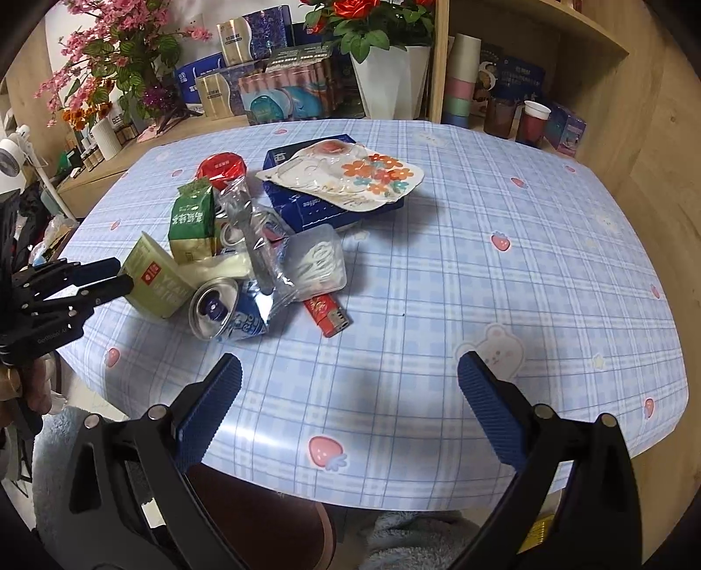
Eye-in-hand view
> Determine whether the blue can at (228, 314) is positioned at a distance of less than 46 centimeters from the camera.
Yep.
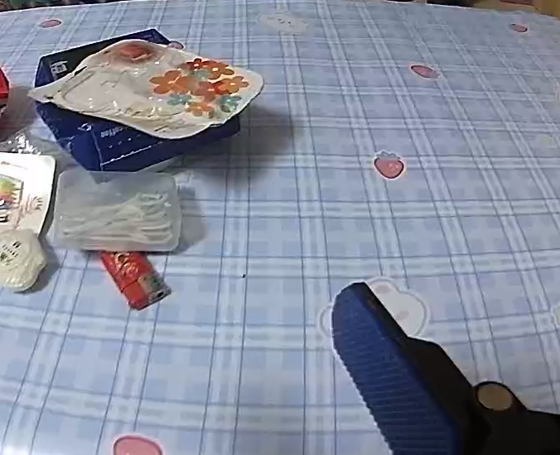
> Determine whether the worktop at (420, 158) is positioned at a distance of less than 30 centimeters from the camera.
Nope.
